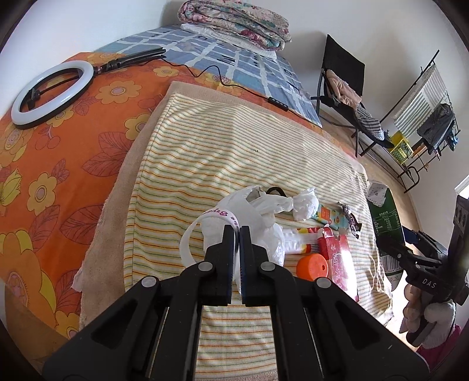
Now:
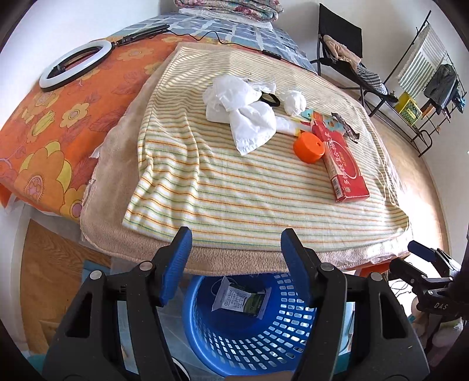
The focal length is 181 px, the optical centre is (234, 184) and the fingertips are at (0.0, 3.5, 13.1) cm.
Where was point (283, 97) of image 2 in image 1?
[291, 194]
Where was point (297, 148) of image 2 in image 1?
[300, 272]
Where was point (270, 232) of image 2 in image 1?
[265, 359]
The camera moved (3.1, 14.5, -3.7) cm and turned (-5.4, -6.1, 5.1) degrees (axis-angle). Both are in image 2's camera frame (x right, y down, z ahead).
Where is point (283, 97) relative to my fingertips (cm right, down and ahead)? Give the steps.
In image 1: (291, 194)
Lens distortion: too large to triangulate
Depth ≈ 27.4 cm
Right of the camera ≈ 8.1 cm
Down from the camera ≈ -14.8 cm
Offset = (right, down, depth) − fingertips = (8.1, -14.8, 27.4) − (0.0, 3.5, 13.1) = (8.1, -18.3, 14.3) cm
Would closing now pinch that exact spot? no
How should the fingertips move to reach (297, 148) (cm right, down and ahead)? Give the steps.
In image 1: (300, 272)
Lens distortion: too large to triangulate
Depth ≈ 24.6 cm
Right of the camera ≈ 9.0 cm
Down from the camera ≈ -5.2 cm
Offset = (right, down, depth) − fingertips = (9.0, -5.2, 24.6) − (0.0, 3.5, 13.1) = (9.0, -8.7, 11.5) cm
Would closing now pinch that exact spot? no
